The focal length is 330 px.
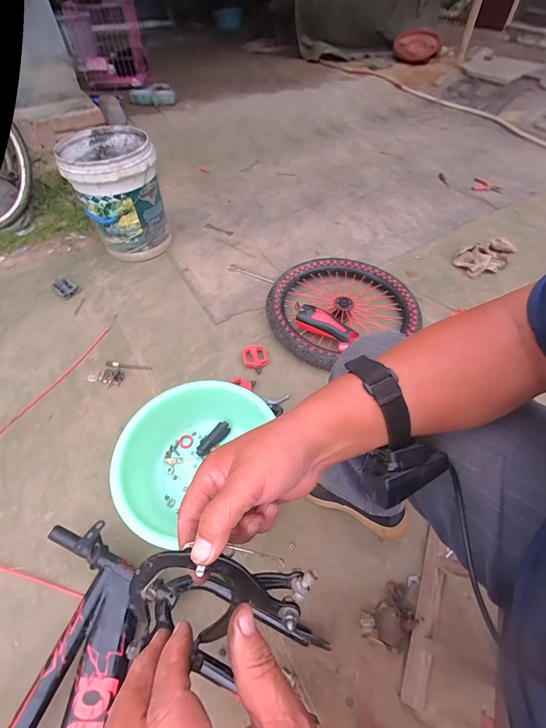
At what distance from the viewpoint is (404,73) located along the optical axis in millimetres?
2088

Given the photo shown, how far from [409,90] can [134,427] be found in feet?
8.293

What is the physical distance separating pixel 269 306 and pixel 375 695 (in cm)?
93.2

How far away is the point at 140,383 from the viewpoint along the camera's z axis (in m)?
0.934

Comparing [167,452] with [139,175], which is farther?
[139,175]

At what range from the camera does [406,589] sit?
25.42 inches

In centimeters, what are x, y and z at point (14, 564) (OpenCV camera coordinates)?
(-52.4, 40.7, 66.5)

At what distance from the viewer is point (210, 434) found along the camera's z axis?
817mm

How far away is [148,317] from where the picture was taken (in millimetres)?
1092

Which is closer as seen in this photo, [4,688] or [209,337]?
[4,688]

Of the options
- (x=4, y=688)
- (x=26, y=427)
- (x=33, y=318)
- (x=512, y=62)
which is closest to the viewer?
(x=4, y=688)

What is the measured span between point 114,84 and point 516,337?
2.861 meters

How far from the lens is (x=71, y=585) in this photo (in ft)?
2.137

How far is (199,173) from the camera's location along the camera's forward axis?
5.651 ft

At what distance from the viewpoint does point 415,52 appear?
2.058m

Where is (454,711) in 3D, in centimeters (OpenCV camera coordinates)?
(30.3, 58.1, 54.9)

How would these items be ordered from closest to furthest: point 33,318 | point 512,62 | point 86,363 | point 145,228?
point 86,363
point 33,318
point 145,228
point 512,62

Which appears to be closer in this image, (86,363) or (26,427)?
(26,427)

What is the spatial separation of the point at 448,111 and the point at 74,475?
2323 mm

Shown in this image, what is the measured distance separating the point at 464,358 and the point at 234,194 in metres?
1.715

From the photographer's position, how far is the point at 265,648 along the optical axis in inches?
7.44

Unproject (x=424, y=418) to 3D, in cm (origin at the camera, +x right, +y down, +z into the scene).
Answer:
(12.4, 4.5, 26.8)

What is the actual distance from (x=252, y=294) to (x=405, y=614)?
1.010 m
